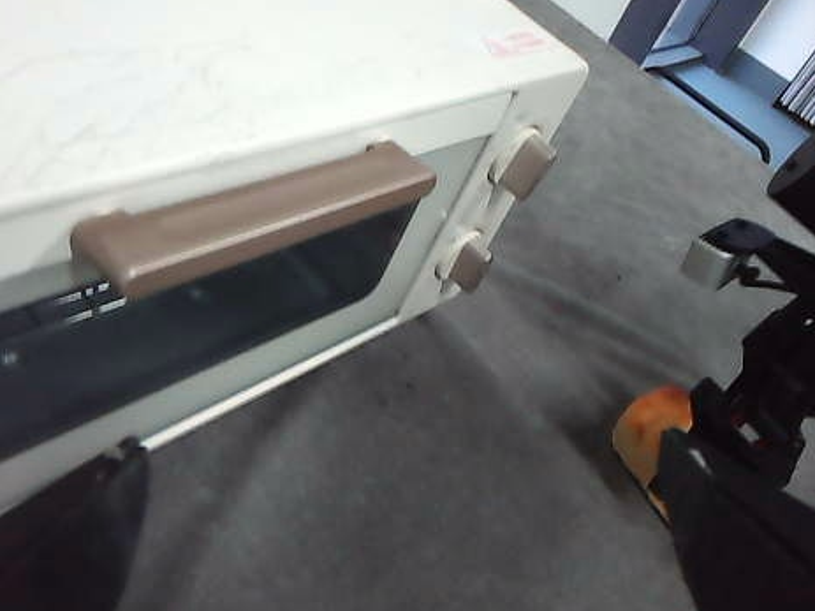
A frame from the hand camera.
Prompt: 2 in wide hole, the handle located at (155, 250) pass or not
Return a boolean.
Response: true

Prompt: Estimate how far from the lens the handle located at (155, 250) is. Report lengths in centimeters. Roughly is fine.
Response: 23

